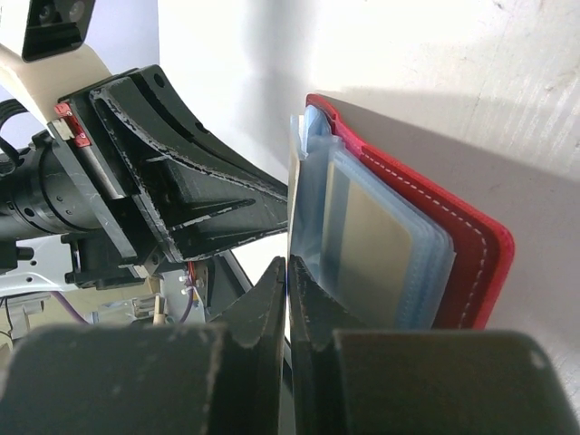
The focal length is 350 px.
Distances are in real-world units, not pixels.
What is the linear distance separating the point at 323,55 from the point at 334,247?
4.33 inches

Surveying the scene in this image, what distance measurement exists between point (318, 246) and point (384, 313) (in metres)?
0.047

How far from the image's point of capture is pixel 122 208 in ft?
0.606

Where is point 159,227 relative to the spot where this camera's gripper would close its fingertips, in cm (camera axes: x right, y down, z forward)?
(-7.0, -1.4, 4.0)

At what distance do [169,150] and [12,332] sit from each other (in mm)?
790

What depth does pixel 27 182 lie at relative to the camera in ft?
0.635

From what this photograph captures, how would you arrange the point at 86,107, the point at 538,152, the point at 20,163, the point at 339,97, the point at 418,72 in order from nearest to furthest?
1. the point at 538,152
2. the point at 418,72
3. the point at 86,107
4. the point at 339,97
5. the point at 20,163

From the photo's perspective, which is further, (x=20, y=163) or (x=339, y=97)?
(x=20, y=163)

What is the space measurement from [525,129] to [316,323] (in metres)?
0.085

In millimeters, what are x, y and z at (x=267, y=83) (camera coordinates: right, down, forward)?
(-16, -97, 247)

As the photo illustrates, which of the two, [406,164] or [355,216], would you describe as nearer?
[355,216]

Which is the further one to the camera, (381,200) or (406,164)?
(406,164)

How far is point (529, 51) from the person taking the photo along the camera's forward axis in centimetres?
10.1

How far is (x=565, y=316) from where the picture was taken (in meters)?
0.101

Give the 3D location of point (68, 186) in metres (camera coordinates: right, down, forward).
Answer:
(-0.120, -0.019, 0.189)

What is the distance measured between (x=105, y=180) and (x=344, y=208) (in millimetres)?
119

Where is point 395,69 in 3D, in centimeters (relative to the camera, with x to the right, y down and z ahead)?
(4.3, -6.3, 14.5)

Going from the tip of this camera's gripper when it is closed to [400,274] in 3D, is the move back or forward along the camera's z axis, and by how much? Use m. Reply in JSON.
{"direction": "back", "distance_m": 0.050}

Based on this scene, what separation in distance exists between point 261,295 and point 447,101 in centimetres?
9.4

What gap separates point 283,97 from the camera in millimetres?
230

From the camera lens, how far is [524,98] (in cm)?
10.4

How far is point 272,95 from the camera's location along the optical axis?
0.242m

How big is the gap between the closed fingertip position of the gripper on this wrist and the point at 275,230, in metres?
0.054

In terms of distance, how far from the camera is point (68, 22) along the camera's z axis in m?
0.166

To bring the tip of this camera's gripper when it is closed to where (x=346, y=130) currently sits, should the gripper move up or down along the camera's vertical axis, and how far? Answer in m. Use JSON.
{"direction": "up", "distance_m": 0.055}

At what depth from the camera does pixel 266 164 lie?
0.863 ft

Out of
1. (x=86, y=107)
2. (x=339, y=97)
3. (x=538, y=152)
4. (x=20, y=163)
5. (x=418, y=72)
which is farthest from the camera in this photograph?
(x=20, y=163)
